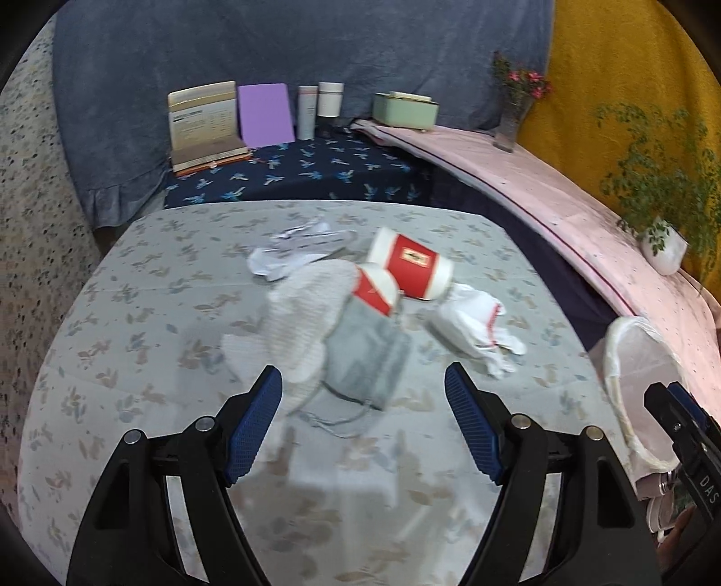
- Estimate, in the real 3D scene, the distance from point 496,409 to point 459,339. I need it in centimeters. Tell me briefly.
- The real-world distance between point 496,409 and point 459,339 is approximately 16.7 centimeters.
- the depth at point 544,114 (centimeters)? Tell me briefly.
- The camera sees point 544,114 at a depth of 78.5 centimeters.
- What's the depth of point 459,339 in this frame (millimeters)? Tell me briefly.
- The distance between the lens and point 459,339 is 240 millimeters.
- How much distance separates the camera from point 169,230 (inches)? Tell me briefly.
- From the lens, point 169,230 is about 13.6 inches away.
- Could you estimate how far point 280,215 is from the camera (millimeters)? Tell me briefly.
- In camera coordinates, point 280,215 has a depth of 385 millimeters.
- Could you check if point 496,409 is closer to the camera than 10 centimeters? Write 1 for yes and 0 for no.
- 1
